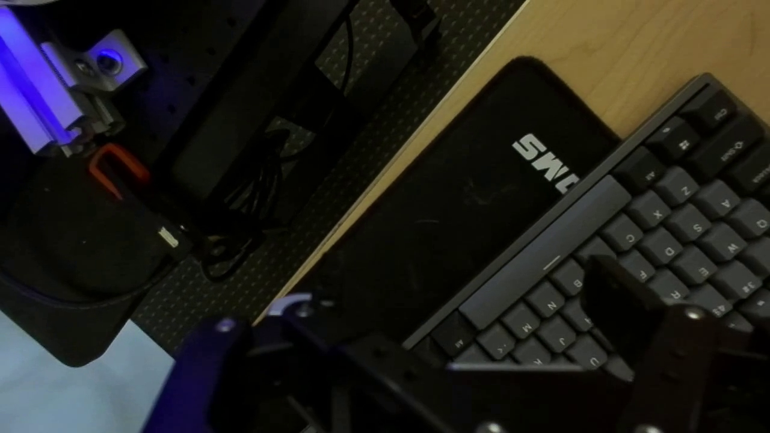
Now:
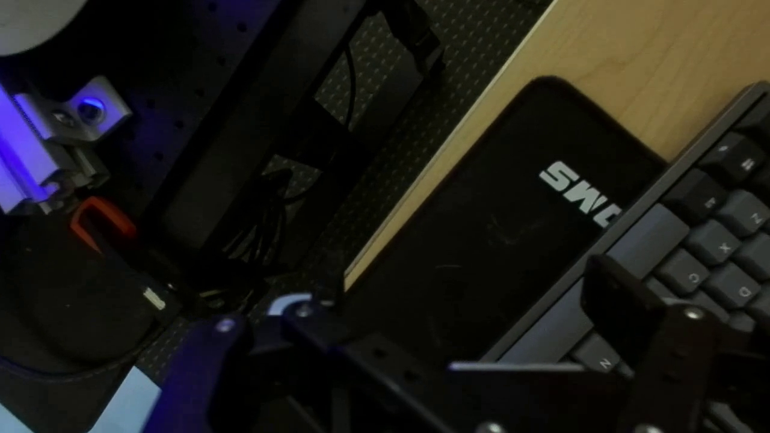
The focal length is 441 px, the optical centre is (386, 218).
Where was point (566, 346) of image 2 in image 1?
[522, 290]
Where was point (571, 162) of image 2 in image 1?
[540, 135]
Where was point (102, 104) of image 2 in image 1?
[119, 57]
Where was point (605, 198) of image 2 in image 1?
[566, 168]
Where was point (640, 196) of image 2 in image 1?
[595, 168]
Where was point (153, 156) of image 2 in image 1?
[166, 108]
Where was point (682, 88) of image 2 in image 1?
[641, 75]
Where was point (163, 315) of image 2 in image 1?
[176, 252]
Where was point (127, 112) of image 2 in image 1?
[143, 65]
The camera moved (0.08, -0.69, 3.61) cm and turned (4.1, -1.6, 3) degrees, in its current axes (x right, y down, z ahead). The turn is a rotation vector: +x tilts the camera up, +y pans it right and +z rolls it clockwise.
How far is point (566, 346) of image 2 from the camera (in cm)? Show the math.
Same point in image 1: (522, 290)
Lens distortion: small
Without the rotation = (522, 290) rotated by (-4.1, 1.6, -3) degrees = (542, 316)
Shift in y = 316 - 346 = -30 px
Pixels from centre = 316 - 218 = 98 px
Depth = (focal length * move down - pixels from centre * move ahead) / shift = (441 * (-0.69) - 98 * 3.61) / (-30) = (-304.29 - 353.78) / (-30) = -658.07 / (-30) = 21.9 cm
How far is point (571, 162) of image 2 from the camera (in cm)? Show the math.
Same point in image 1: (540, 135)
Lens distortion: small
Without the rotation = (540, 135) rotated by (-4.1, 1.6, -3) degrees = (548, 158)
Shift in x = 548 - 571 = -23 px
Pixels from centre = 548 - 386 = 162 px
Depth = (focal length * move right - pixels from centre * move ahead) / shift = (441 * 0.08 - 162 * 3.61) / (-23) = (35.28 - 584.82) / (-23) = -549.54 / (-23) = 23.9 cm
